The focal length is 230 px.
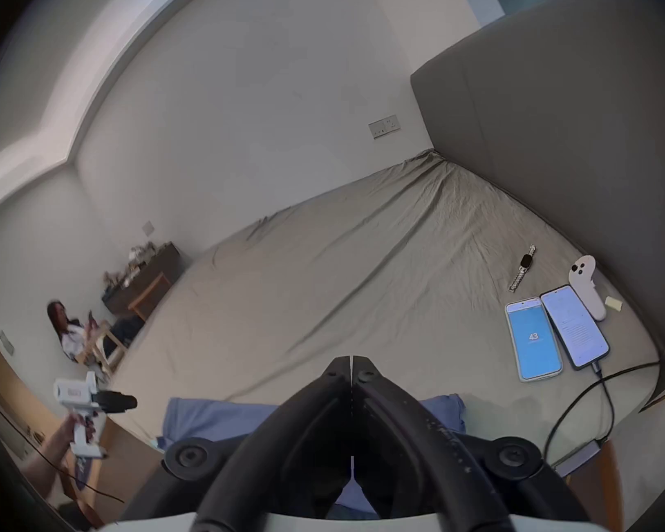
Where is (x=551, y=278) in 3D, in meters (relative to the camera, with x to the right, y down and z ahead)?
(0.420, 0.030, 0.313)

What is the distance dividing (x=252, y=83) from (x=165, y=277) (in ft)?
5.198

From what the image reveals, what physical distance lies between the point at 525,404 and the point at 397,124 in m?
1.423

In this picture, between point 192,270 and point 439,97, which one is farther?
point 192,270

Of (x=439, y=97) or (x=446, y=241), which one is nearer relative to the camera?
(x=446, y=241)

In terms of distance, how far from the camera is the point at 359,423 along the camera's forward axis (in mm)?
81

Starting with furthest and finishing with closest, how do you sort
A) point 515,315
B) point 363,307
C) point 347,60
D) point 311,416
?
point 347,60, point 363,307, point 515,315, point 311,416

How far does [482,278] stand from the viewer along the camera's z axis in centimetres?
40.7

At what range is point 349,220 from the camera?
92.7 centimetres

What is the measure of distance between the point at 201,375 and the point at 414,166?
1.320 m

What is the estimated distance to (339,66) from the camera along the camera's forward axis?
100.0 centimetres

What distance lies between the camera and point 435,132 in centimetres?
100.0

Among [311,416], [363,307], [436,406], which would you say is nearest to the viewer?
[311,416]

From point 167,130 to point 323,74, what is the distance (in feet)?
3.910

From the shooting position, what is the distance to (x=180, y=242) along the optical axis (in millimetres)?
1818

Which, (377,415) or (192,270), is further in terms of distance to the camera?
(192,270)

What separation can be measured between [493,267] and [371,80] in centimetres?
123.9

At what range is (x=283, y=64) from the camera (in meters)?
1.004

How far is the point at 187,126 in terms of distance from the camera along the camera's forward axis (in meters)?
1.232

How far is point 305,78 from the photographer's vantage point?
105.4 cm

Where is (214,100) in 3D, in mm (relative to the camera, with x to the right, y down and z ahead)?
(-795, -1053, 1136)

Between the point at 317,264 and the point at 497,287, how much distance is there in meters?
0.539

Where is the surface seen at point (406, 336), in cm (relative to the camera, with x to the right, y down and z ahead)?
(13.6, 13.3, 40.2)
